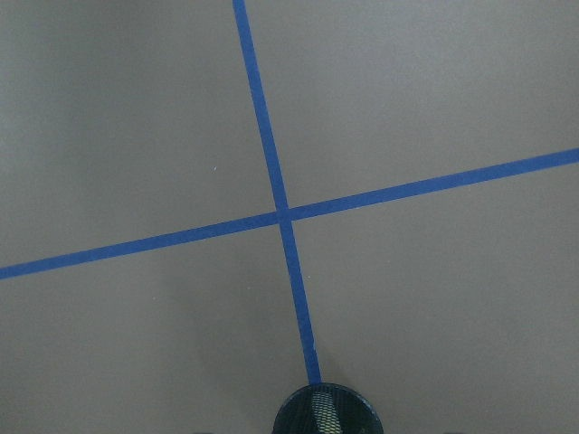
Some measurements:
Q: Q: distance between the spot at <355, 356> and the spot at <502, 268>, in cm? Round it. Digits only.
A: 13
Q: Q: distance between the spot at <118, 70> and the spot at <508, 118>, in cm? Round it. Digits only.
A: 32
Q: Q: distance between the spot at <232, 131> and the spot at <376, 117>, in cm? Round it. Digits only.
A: 12
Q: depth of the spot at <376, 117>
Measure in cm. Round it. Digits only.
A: 32
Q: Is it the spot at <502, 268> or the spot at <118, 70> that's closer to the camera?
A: spot at <502, 268>
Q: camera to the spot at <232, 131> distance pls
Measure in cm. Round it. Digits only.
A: 34
